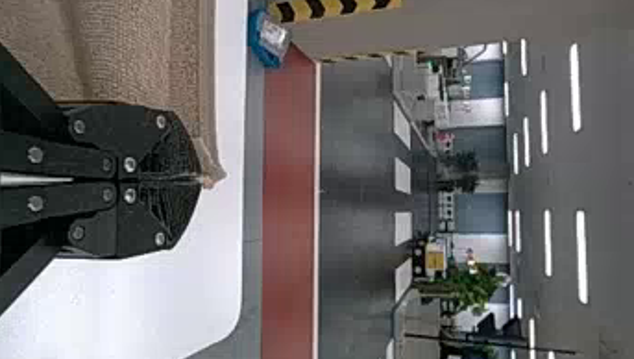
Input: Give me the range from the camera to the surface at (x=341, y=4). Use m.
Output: 2.264 metres from the camera.
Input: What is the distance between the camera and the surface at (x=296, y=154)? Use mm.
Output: 2867 millimetres or so.
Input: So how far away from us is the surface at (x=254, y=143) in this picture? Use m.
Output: Close to 2.288 metres.
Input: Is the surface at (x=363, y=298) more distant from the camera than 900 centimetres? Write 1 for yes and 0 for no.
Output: 0
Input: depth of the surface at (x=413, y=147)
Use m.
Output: It's 9.211 metres away.
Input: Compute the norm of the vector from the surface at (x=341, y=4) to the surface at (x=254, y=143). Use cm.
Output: Looks like 92.9 centimetres.
